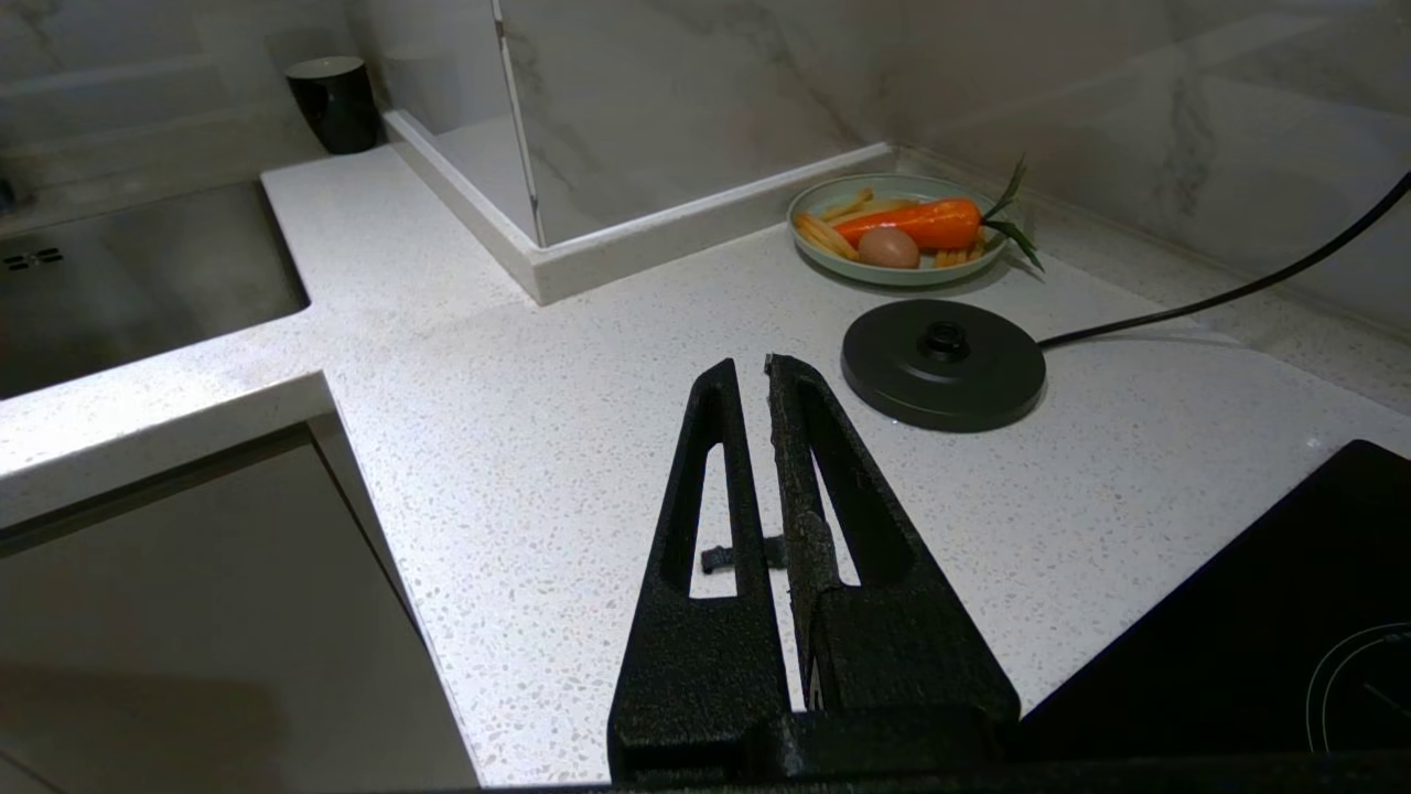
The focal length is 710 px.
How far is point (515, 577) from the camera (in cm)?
38.9
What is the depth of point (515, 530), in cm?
41.4
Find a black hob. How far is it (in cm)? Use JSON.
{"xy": [1261, 665], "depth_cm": 32.6}
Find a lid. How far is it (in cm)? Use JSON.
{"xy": [943, 362], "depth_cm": 49.4}
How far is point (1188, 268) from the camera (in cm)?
55.5
